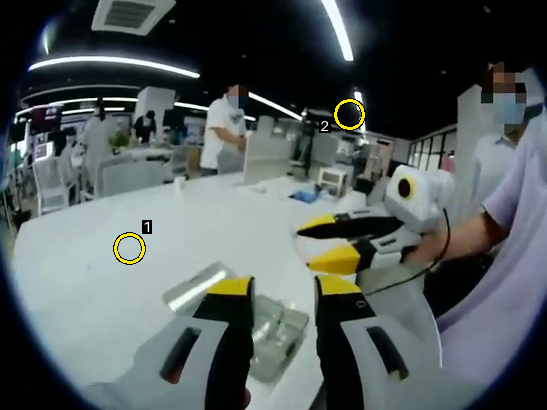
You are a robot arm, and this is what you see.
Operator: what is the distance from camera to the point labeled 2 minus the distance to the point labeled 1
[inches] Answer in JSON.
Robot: {"value_in": 189.4}
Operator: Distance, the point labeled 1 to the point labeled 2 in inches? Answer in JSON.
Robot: {"value_in": 245.9}
